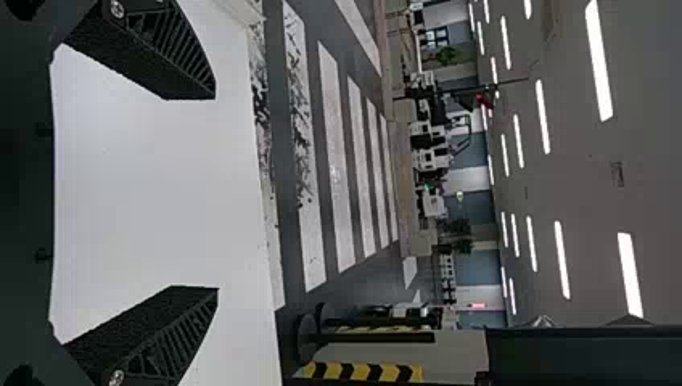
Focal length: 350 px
### Along the optical axis, what's the offset from the surface at (158,198) to the surface at (621,155)? Tell me briefly.
How much farther the surface at (621,155) is than the surface at (158,198) from the camera: 2.91m.

### The surface at (476,57) is how far from the surface at (621,155)? Tell me briefly.
Measured point to point, the surface at (621,155) and the surface at (476,57) are 9.45m apart.

### how far behind the surface at (115,209), depth-wise, is the surface at (476,57)? Tell me briefly.
The range offset of the surface at (476,57) beyond the surface at (115,209) is 11.27m.

### What is the distance between the surface at (427,237) and the surface at (158,198), measured point to point? Tell me briefly.
Straight-line distance, the surface at (427,237) to the surface at (158,198): 6.70m.

